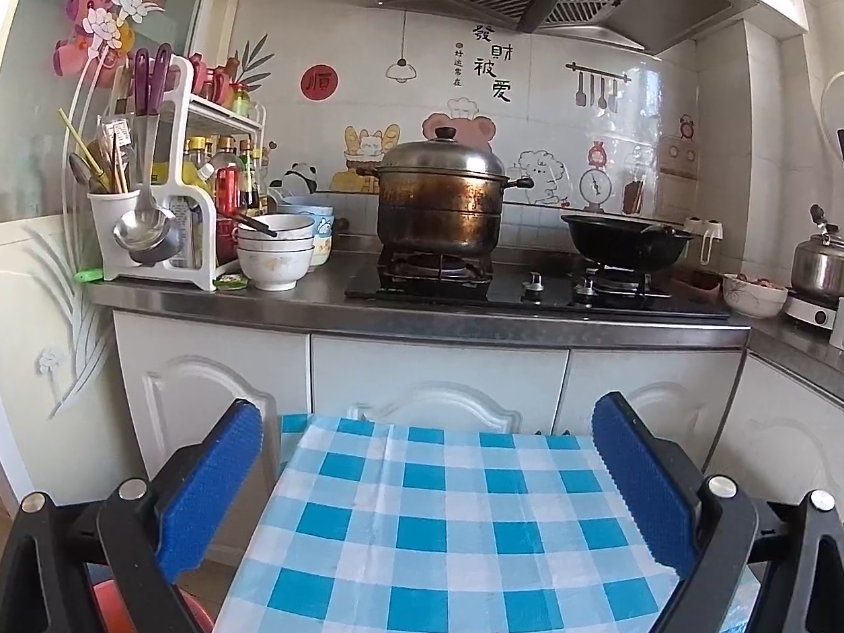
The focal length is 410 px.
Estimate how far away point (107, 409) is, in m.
0.66
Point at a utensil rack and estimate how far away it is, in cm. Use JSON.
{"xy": [183, 110], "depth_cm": 53.2}
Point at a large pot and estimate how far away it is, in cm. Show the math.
Position in the image: (441, 190)
Opposite edges: (381, 162), (498, 237)
Size in the image = √((498 − 381)² + (237 − 162)²) = 139 px
True size ≈ 27.0 cm
Distance = focal length × true size ÷ size in the image = 410 × 27.0 ÷ 139 = 79.6 cm
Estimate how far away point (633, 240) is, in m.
0.75
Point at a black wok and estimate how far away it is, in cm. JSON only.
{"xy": [628, 244], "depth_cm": 76.2}
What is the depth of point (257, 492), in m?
0.68
